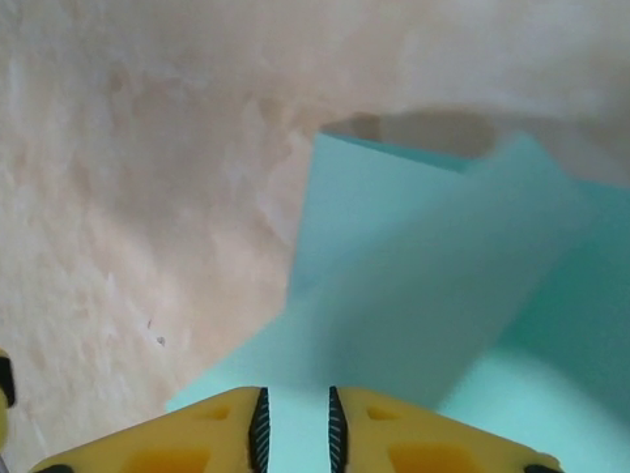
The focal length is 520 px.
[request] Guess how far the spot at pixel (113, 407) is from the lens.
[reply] Its depth is about 230 millimeters.
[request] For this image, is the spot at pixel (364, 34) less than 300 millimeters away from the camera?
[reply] yes
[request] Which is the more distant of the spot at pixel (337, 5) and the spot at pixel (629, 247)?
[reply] The spot at pixel (337, 5) is more distant.
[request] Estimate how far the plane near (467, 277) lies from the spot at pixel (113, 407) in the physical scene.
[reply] 182 millimeters or so.
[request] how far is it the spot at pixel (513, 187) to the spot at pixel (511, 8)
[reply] approx 38 millimeters
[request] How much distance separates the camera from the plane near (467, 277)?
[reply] I'd estimate 116 millimeters.
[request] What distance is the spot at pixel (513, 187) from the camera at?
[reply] The camera is 109 millimeters from the spot at pixel (513, 187).
